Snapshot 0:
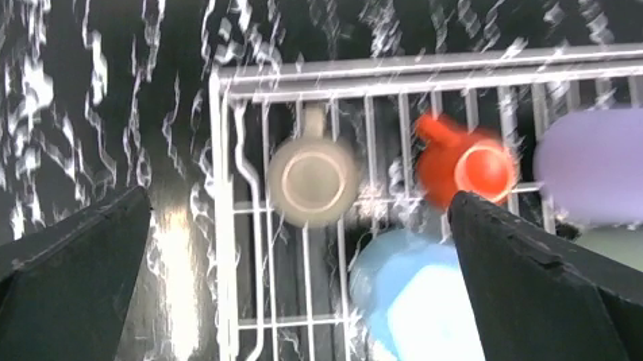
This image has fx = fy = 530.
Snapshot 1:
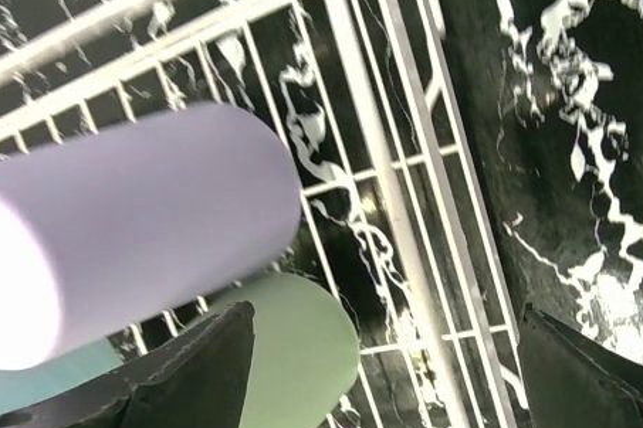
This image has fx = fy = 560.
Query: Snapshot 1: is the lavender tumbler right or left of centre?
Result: Left.
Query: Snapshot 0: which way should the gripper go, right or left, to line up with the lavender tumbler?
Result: Right.
